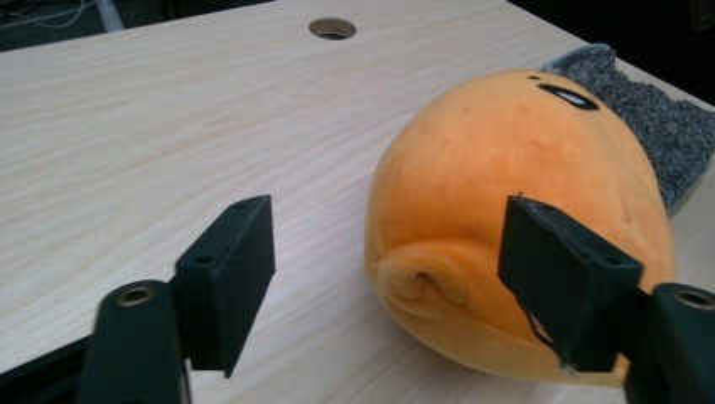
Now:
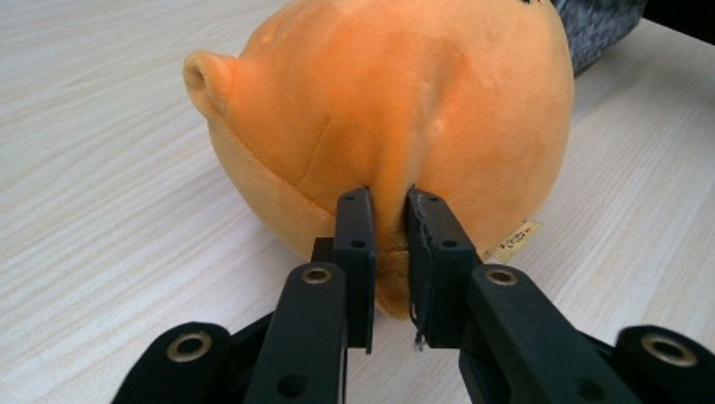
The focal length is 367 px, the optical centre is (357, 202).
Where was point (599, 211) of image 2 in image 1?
hidden
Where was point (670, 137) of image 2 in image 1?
out of view
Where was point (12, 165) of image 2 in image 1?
[165, 197]
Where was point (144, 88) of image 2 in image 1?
[269, 135]
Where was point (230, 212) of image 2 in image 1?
[350, 267]
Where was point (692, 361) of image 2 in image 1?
on the gripper
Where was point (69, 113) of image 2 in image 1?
[208, 153]
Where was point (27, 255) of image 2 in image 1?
hidden
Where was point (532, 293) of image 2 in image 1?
on the gripper
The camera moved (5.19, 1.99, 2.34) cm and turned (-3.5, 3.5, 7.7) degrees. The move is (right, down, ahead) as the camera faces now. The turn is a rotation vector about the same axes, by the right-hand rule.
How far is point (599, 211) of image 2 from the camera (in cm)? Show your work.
In image 1: hidden, so can't triangulate
Depth ≈ 19.9 cm
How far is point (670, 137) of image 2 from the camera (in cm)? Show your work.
In image 1: out of view, so can't triangulate
Depth ≈ 24.0 cm
